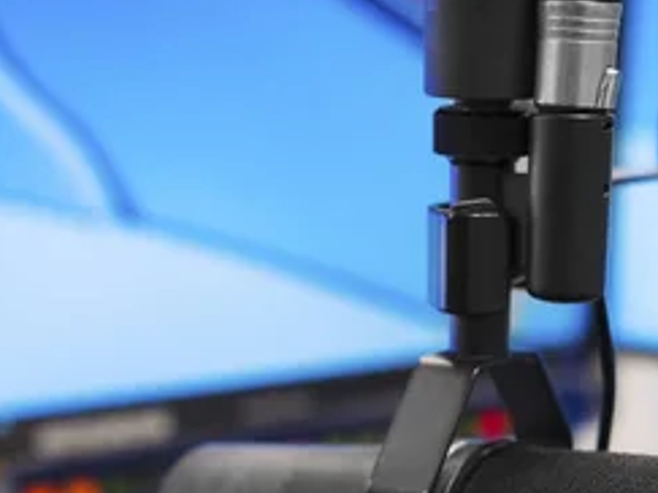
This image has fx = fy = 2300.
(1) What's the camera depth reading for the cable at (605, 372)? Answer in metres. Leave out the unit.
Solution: 0.659
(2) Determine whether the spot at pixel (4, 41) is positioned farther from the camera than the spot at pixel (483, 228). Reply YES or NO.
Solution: YES
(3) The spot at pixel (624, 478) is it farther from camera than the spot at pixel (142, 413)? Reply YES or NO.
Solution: NO
